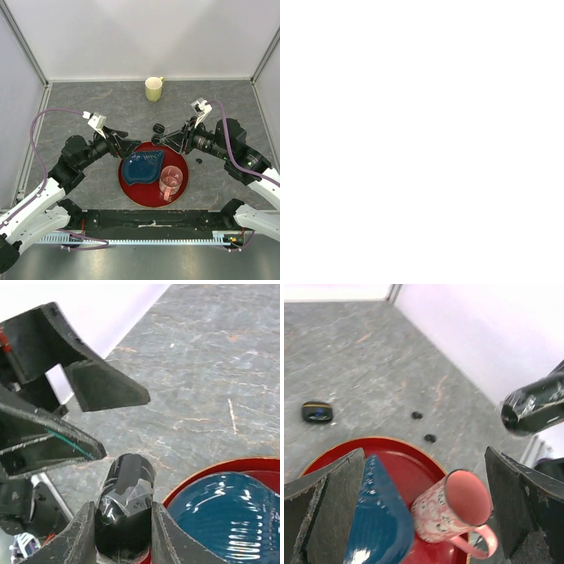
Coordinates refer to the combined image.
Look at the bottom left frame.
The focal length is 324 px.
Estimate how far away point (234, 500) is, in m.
0.42
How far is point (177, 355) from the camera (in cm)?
63.7
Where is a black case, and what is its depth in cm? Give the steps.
Position in the image: (124, 490)
Edge pixels: (96, 508), (150, 511)
Span in pixels = sqrt((150 - 96)^2 + (511 - 508)^2) = 54 px
Physical span ≈ 2.2 cm
Distance = focal length * physical span / span in pixels = 324 * 2.2 / 54 = 13.2 cm
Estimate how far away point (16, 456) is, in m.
0.24
